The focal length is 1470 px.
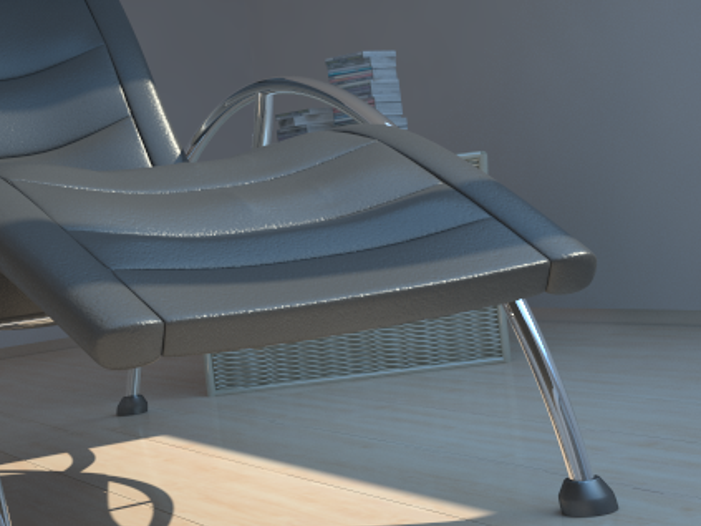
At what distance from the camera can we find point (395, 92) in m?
3.77

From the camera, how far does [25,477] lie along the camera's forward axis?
8.91 ft

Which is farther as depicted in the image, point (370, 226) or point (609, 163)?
point (609, 163)

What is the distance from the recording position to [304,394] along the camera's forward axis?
342cm

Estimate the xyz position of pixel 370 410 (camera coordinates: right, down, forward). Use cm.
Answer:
(4, 30, 304)

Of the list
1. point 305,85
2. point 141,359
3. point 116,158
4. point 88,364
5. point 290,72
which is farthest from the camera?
point 290,72

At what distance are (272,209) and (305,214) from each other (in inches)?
1.7

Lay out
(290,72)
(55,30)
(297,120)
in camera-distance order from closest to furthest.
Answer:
1. (55,30)
2. (297,120)
3. (290,72)

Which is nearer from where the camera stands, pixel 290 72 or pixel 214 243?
pixel 214 243

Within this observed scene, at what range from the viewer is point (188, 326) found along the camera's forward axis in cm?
148

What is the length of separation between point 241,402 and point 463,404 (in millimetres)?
647

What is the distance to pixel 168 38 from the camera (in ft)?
19.0

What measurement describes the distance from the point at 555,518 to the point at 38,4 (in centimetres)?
169

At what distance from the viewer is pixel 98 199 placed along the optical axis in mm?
1765

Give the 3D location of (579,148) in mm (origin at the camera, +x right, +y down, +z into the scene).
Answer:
(646, -324, 4180)

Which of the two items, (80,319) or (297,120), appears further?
(297,120)

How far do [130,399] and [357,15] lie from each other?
219cm

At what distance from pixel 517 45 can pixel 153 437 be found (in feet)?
6.24

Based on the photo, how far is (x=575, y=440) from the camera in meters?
1.93

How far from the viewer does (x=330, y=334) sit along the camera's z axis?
158cm

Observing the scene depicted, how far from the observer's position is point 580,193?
420 centimetres

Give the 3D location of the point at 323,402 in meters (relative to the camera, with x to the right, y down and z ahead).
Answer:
(-0.06, 0.31, 3.24)

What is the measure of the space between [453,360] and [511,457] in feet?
3.98
